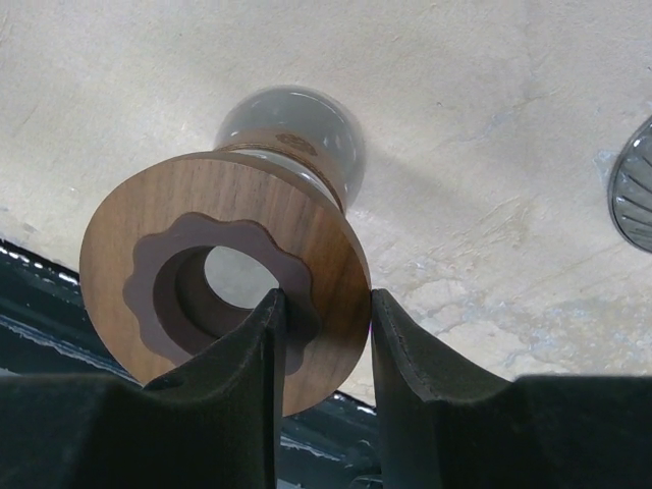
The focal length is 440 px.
**Give me the depth of point (37, 75). (in meters)**
0.263

**Give me the depth of point (450, 91). (in meters)**
0.254

**Give me the depth of point (356, 173). (in meters)**
0.278

**Give me the depth of point (415, 99). (in meters)**
0.257

**Give me the depth of point (270, 172). (in meters)**
0.129

